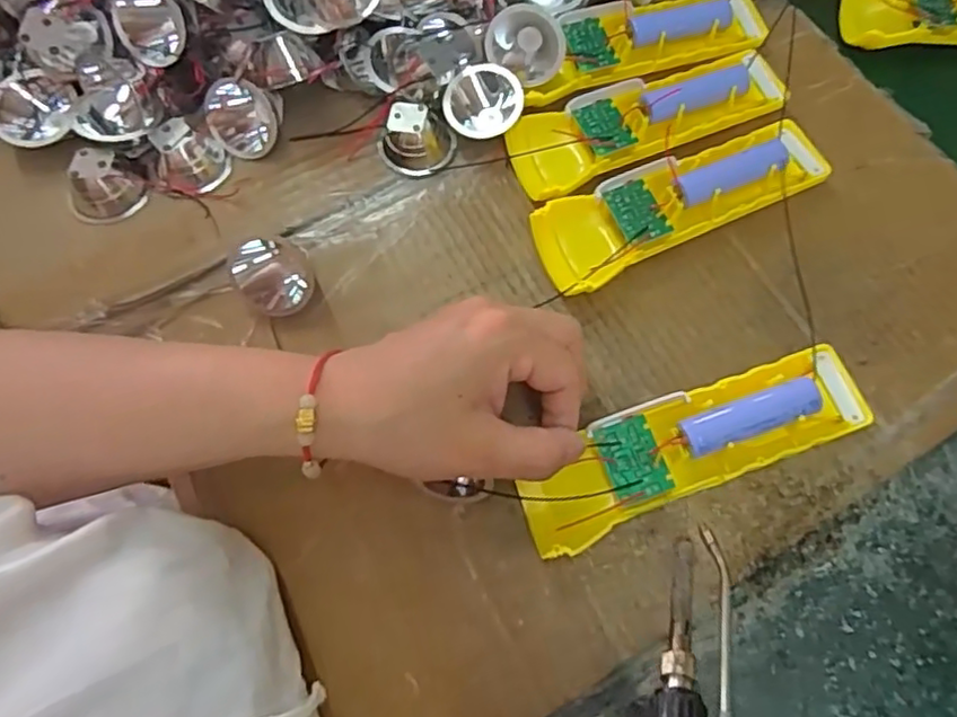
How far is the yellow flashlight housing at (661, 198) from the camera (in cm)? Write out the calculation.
Endpoints: (540, 263), (808, 137)
Real size: about 15.5 cm
Apparent size = sqrt((808 - 540)^2 + (263 - 137)^2) = 296 px
Focal length: about 700 px
Distance = focal length * real size / apparent size = 700 * 15.5 / 296 = 36.7 cm
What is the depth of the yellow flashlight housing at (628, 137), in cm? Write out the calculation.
Endpoints: (510, 166), (775, 73)
Real size: about 15.4 cm
Apparent size = sqrt((775 - 510)^2 + (166 - 73)^2) = 281 px
Distance = focal length * real size / apparent size = 700 * 15.4 / 281 = 38.4 cm
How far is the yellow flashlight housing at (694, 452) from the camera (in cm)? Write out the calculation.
Endpoints: (524, 517), (851, 375)
Real size: about 15.6 cm
Apparent size = sqrt((851 - 524)^2 + (517 - 375)^2) = 357 px
Distance = focal length * real size / apparent size = 700 * 15.6 / 357 = 30.6 cm
